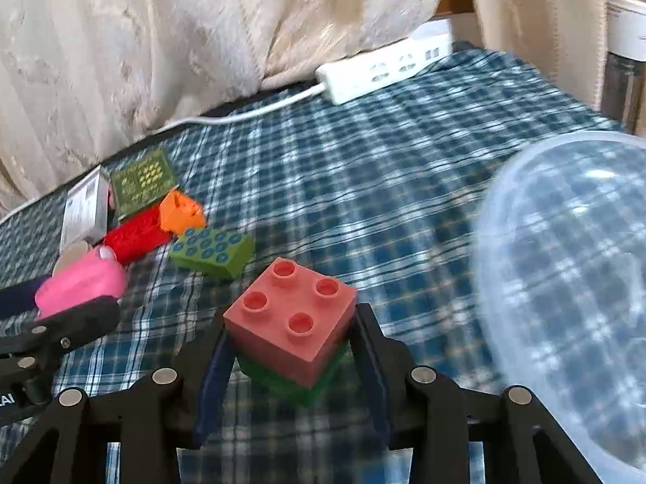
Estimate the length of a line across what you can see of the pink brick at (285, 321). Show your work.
Real size ≈ 3.6 cm
Opposite edges: (262, 365), (313, 271)
Size in pixels = sqrt((313 - 262)^2 + (365 - 271)^2) = 107 px
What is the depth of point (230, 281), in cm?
21.3
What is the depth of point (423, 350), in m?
0.141
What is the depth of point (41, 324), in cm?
10.3
